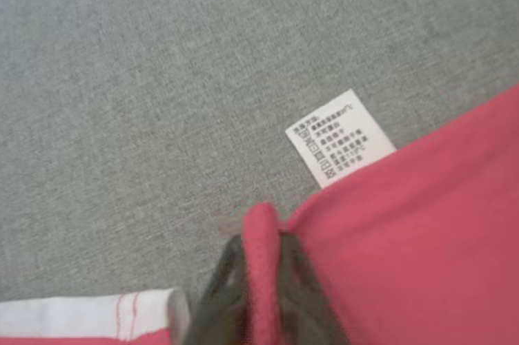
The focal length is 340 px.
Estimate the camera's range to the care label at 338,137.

10.8 centimeters

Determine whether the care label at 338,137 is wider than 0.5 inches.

yep

